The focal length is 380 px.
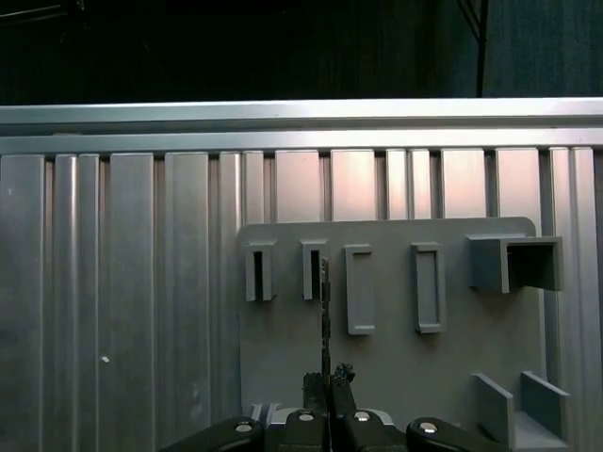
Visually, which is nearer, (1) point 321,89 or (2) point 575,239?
(2) point 575,239

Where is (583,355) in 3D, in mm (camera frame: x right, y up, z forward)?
(201, -88, 261)

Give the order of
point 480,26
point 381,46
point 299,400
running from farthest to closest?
point 381,46 → point 480,26 → point 299,400

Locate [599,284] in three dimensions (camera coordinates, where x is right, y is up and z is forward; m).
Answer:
(0.215, -0.039, 0.265)

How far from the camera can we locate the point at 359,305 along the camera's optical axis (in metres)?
0.25

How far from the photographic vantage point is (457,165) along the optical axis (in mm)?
267

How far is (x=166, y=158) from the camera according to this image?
0.875ft

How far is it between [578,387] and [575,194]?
137 millimetres

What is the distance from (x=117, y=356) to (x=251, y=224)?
0.13 metres

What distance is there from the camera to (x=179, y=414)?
26.1cm

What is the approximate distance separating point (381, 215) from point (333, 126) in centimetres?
7.3

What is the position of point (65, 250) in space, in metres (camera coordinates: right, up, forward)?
(-0.167, -0.014, 0.263)

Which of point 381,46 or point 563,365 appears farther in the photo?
point 381,46

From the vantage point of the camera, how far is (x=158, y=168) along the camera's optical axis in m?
0.27

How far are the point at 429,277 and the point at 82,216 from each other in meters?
0.25

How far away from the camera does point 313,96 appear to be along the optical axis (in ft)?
3.62

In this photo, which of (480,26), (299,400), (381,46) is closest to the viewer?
(299,400)

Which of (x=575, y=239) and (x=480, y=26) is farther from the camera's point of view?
(x=480, y=26)

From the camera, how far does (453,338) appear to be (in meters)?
0.26

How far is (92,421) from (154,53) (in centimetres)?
112.1

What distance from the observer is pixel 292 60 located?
110.9cm

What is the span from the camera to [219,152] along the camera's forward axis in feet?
0.88

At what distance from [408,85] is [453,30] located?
223mm
